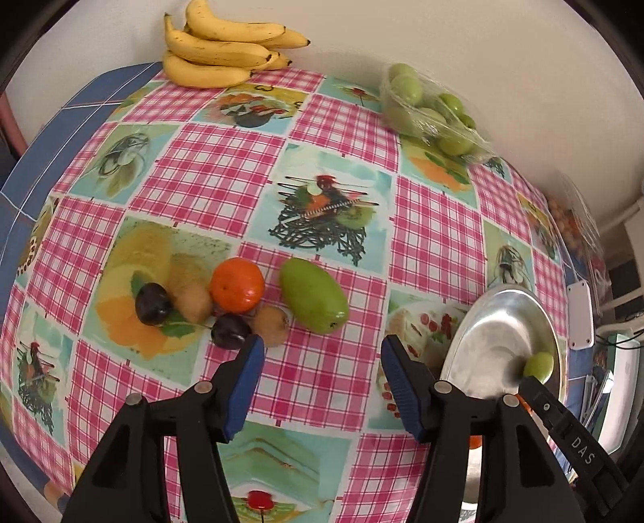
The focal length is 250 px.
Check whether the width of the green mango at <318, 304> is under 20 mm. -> no
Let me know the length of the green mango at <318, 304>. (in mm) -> 56
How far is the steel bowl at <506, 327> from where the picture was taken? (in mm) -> 215
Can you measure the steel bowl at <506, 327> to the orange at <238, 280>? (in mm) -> 274
